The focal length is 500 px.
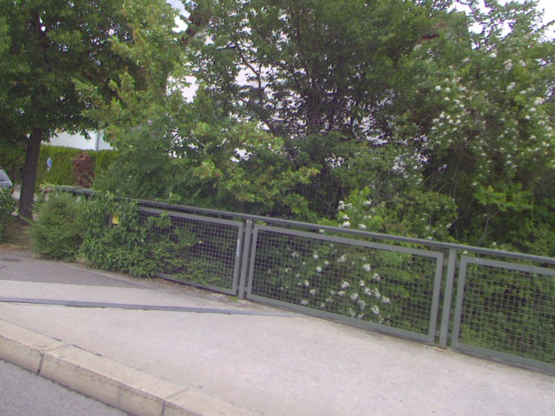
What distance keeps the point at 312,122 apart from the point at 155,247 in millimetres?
3781

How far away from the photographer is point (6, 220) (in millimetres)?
8950

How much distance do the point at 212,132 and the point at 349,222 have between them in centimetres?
225

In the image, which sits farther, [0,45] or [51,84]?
[51,84]

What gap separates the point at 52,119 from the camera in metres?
11.6

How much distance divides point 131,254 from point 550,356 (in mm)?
7203

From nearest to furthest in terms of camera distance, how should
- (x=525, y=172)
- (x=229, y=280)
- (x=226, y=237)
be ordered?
(x=229, y=280), (x=226, y=237), (x=525, y=172)

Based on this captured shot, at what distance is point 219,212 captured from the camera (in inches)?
265

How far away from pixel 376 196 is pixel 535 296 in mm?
3278

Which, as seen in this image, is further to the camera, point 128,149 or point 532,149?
point 532,149

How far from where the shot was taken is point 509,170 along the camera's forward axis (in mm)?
8058

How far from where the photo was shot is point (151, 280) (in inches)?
279

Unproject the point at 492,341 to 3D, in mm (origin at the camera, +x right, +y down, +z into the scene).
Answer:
(3586, 2166, 8714)

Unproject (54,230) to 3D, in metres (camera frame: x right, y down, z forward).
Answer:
(-3.56, 0.34, 7.72)

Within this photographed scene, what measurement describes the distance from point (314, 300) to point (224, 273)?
4.42ft

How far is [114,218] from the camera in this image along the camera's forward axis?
7525 millimetres

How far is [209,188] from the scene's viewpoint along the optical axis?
770 centimetres

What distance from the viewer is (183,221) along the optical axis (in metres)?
7.46

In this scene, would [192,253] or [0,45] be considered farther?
[0,45]

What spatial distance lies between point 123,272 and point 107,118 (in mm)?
2783

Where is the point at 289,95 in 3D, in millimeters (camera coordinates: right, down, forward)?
(191, -1805, 8367)

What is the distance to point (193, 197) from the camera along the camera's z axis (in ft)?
23.8

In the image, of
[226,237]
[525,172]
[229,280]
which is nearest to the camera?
[229,280]
